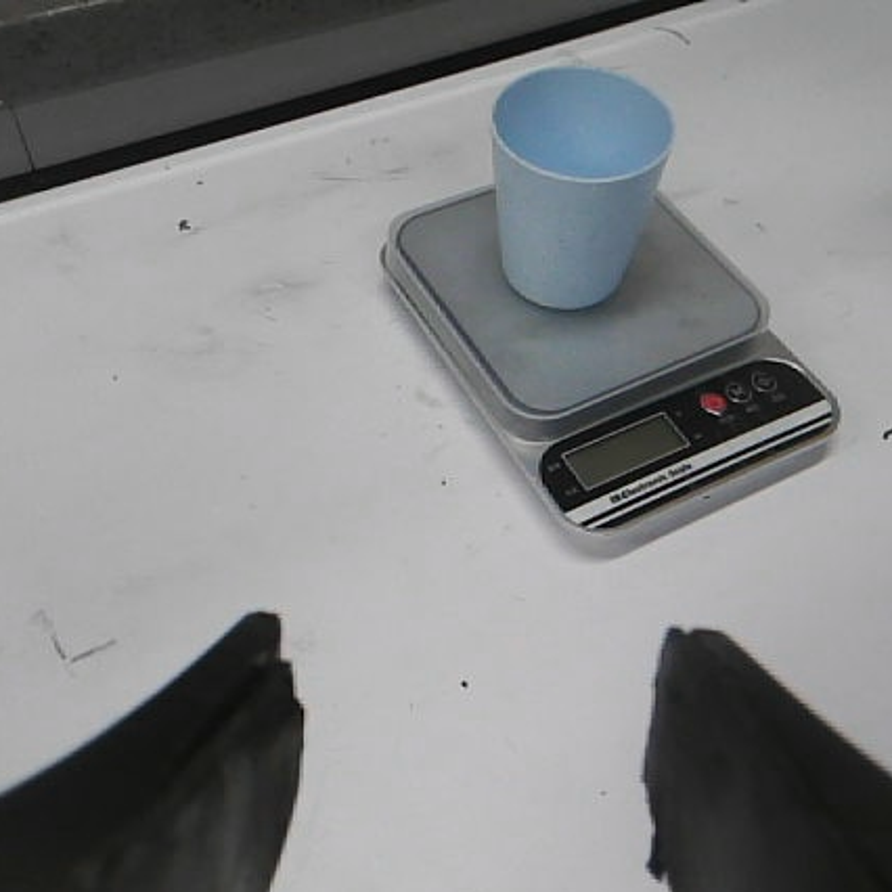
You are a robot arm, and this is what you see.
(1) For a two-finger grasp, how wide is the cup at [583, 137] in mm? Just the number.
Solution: 64
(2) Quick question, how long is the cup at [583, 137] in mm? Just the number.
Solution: 100
